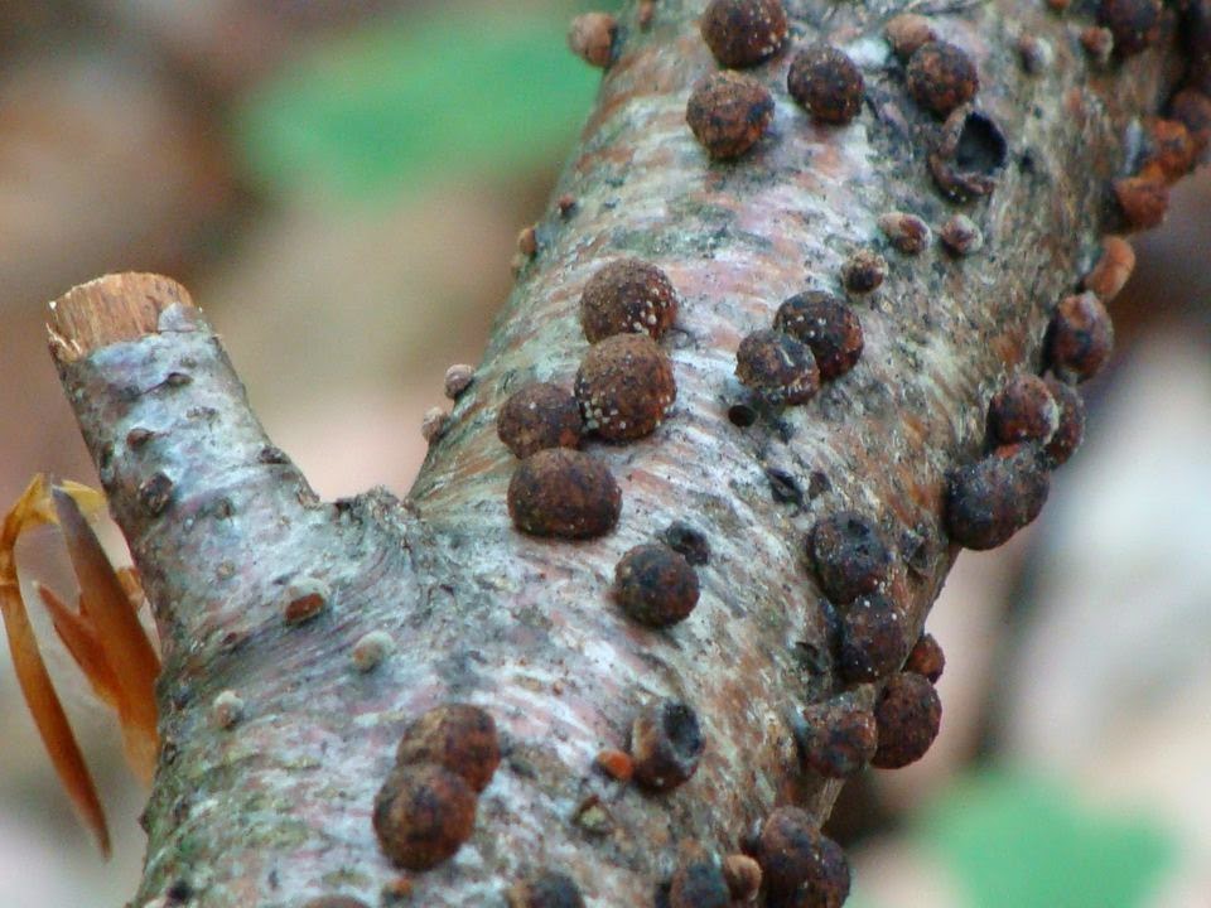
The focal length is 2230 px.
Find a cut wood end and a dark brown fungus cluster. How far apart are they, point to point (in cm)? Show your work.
Cut wood end: at (110, 312), depth: about 17.0 cm
Dark brown fungus cluster: at (435, 786), depth: about 13.9 cm
Gap across the image: about 4.2 cm
Depth gap = 17.0 - 13.9 = 3.1 cm
Total distance = sqrt(gap across the image^2 + depth gap^2) = sqrt(4.2^2 + 3.1^2) = 5.2 cm
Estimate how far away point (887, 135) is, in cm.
18.6
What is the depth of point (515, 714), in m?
0.15
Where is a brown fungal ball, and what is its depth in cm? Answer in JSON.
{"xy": [564, 496], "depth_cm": 15.7}
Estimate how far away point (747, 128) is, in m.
0.18
